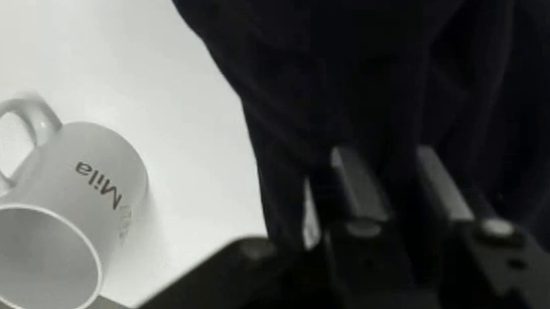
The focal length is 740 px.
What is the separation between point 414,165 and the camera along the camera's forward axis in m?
0.163

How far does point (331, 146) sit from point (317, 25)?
0.027 metres

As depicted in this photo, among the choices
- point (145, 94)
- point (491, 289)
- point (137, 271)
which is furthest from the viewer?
point (137, 271)

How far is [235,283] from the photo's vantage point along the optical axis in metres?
0.111

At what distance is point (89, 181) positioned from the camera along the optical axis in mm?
435

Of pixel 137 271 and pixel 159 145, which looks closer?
pixel 159 145

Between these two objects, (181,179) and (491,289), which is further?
(181,179)

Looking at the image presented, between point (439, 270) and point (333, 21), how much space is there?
5.5cm

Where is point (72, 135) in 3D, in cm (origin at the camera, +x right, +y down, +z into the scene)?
(-13.1, -1.2, 47.1)

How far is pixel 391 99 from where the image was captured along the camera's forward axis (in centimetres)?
16.1

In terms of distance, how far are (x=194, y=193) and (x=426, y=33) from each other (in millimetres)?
356

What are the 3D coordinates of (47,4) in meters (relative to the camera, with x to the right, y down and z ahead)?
(-0.139, -0.092, 0.443)

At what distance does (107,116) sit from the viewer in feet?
1.567

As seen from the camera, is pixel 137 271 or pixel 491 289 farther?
pixel 137 271

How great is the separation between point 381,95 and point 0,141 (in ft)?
1.307

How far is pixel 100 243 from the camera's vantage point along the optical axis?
0.417 m

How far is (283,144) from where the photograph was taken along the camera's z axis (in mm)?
175

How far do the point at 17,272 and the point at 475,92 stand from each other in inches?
13.54

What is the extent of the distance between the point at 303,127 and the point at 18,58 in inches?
13.71

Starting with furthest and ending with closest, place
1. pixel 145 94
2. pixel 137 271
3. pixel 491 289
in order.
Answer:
pixel 137 271
pixel 145 94
pixel 491 289

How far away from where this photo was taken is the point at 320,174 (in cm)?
16.4

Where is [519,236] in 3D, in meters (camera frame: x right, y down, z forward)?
(0.042, 0.014, 0.131)

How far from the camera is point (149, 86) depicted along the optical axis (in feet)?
1.515
